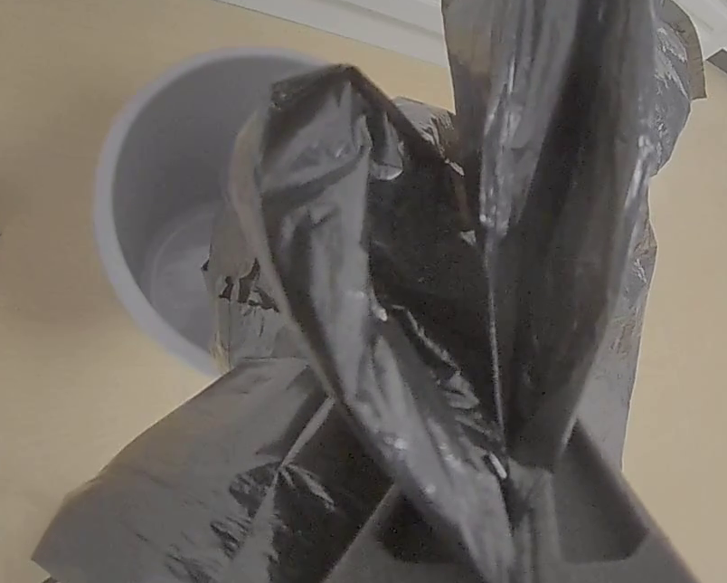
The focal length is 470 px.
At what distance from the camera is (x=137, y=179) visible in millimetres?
297

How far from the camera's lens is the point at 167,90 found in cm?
27.7

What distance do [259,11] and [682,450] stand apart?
1022 mm

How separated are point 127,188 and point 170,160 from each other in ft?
0.201

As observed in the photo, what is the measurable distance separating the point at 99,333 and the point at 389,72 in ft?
1.680

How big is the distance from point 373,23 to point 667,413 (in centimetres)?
84.4

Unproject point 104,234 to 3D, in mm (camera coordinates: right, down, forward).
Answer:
(-138, -22, 247)

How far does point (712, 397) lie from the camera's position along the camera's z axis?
830mm

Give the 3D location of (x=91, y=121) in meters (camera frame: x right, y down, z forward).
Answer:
(-0.303, -0.158, 0.475)

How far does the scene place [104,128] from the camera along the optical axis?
0.480 m

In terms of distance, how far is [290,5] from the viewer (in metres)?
0.570

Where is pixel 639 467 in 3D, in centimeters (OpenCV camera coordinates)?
(43.0, 32.3, 70.7)

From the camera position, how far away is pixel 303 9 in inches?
22.77

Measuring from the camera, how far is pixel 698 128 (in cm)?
115.0

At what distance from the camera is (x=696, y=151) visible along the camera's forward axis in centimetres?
109.6

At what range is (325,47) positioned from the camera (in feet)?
2.048
